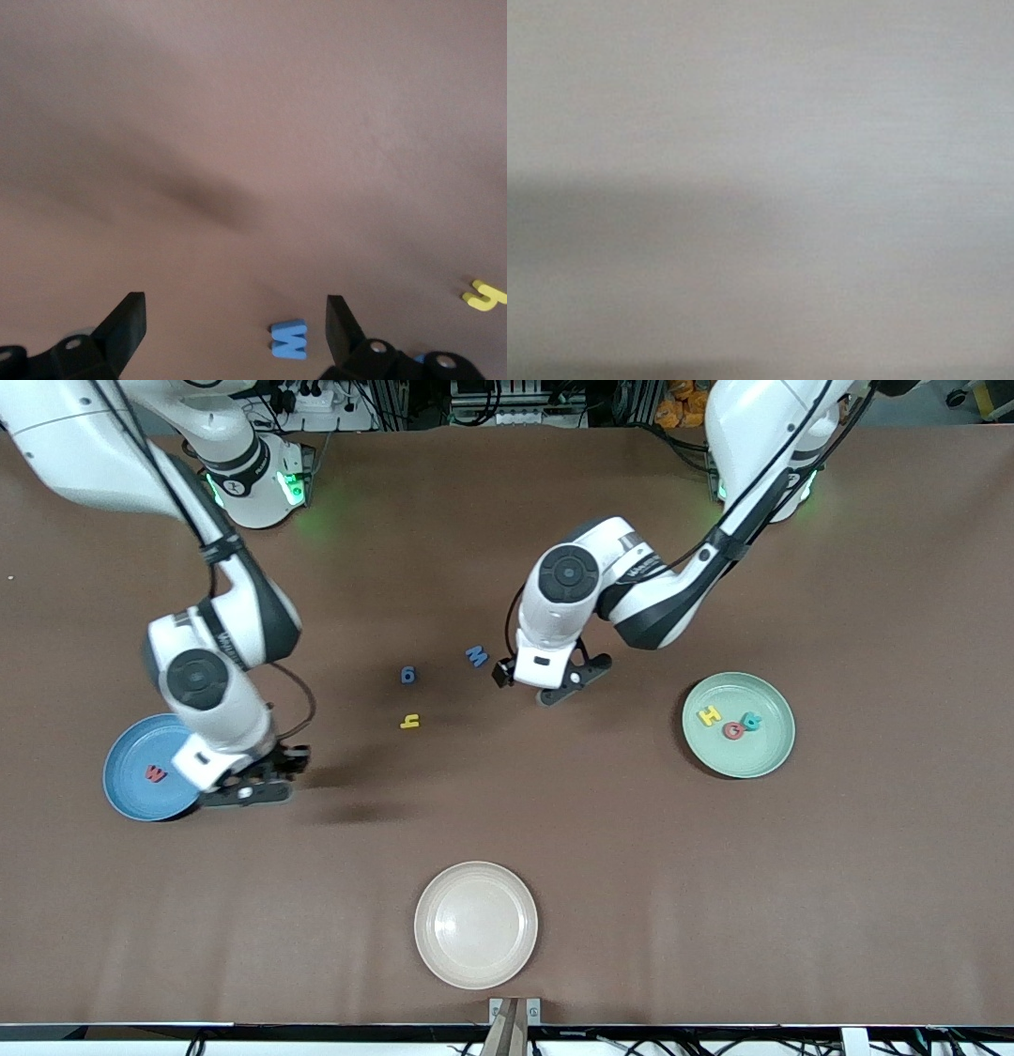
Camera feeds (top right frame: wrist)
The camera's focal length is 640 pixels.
pixel (567, 354) depth (from camera) = 9.2 inches
range to pixel (942, 120) = 9.6 inches
Euclidean pixel (909, 346)–pixel (942, 120) = 3.5 inches
viewer distance to pixel (617, 349) = 9.3 inches
pixel (909, 346) distance to camera = 9.6 inches
pixel (585, 190) / pixel (829, 88) distance = 3.8 inches
pixel (796, 127) depth = 9.4 inches
